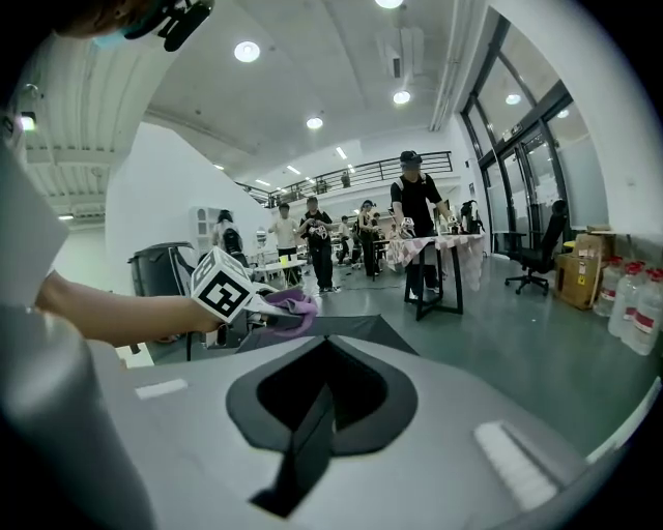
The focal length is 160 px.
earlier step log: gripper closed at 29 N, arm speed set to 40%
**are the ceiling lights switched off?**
No, the ceiling lights are on.

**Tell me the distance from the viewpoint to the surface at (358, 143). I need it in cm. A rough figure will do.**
561

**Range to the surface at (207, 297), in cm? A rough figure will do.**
17

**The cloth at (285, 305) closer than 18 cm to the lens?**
No

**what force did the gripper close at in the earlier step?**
The gripper closed at 29 N.

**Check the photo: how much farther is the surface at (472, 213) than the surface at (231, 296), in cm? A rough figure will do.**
305

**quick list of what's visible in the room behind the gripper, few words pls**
people, tables, office chair, cardboard boxes, large bottles, glass doors, railing

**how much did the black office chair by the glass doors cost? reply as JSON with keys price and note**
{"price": null, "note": "can't tell the price from a photo"}

